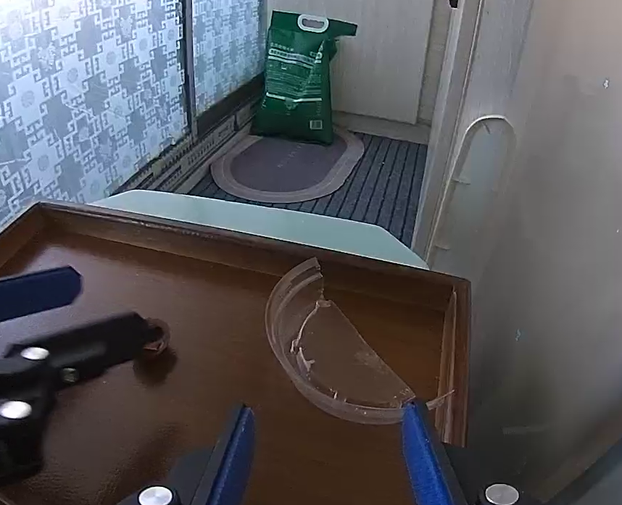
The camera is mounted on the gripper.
**I need the actual distance from pixel (134, 256) to pixel (146, 301), not the on-screen one. Measure in centimeters.**
3.9 cm

**What depth does the camera see pixel (301, 411) at? Measure in centimeters.**
16.7 cm

**closer to camera: pixel (134, 256) or pixel (334, 419)?**
pixel (334, 419)

